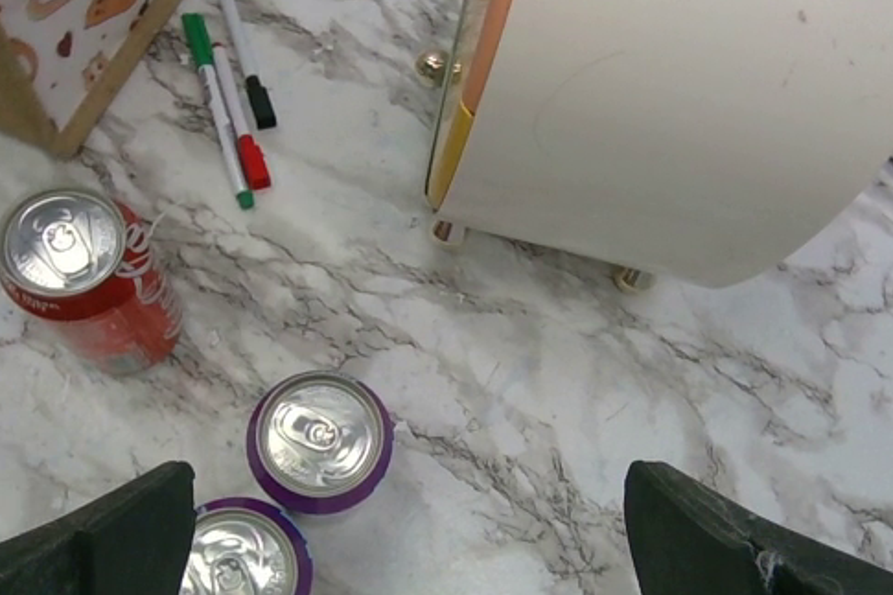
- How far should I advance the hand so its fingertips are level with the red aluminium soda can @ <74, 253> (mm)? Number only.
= 164
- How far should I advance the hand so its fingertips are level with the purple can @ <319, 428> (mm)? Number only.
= 104
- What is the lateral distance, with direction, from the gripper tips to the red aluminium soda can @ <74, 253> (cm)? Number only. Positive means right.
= -15.0
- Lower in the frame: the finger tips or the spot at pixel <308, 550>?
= the spot at pixel <308, 550>
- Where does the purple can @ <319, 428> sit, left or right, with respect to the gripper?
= left
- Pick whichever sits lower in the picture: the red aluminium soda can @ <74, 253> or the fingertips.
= the fingertips
